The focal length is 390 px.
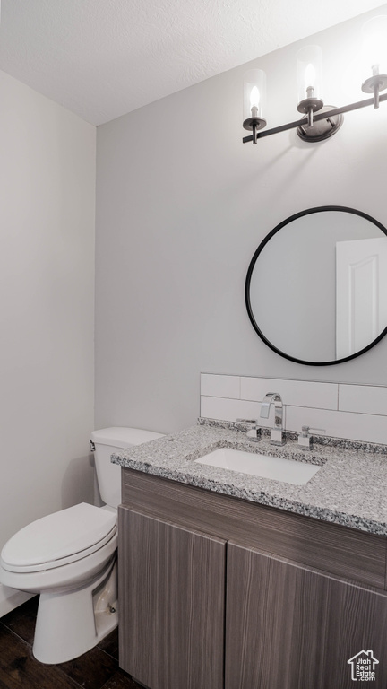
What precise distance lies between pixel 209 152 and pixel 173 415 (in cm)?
125

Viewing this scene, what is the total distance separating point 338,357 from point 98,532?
1.15 meters

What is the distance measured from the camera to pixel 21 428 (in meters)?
1.86

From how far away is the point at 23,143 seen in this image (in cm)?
184

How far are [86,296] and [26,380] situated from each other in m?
0.58

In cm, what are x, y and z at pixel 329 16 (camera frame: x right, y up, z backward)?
(50, 120, -143)

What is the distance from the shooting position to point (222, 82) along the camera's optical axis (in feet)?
5.74

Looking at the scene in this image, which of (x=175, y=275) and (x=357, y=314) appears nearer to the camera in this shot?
(x=357, y=314)

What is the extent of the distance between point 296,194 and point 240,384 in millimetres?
810

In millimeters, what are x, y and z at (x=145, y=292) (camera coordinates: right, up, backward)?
(-246, 264, -2016)

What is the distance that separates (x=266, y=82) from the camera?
1.63m

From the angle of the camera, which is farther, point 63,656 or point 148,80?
point 148,80

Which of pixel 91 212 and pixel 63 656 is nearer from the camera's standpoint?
pixel 63 656

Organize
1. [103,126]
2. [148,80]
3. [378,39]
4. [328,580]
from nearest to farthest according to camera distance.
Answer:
[328,580]
[378,39]
[148,80]
[103,126]

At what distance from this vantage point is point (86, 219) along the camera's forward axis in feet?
7.15

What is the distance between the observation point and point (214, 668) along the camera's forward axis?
1.15m

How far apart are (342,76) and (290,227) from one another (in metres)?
0.56

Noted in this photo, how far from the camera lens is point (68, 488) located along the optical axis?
2096mm

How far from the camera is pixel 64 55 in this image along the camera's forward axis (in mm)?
1656

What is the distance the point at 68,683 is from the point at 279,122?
2.27 meters

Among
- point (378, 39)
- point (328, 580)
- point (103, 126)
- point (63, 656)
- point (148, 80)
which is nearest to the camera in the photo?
point (328, 580)

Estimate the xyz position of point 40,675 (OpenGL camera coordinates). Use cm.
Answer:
(-56, -121, -144)

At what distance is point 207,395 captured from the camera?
1798 mm
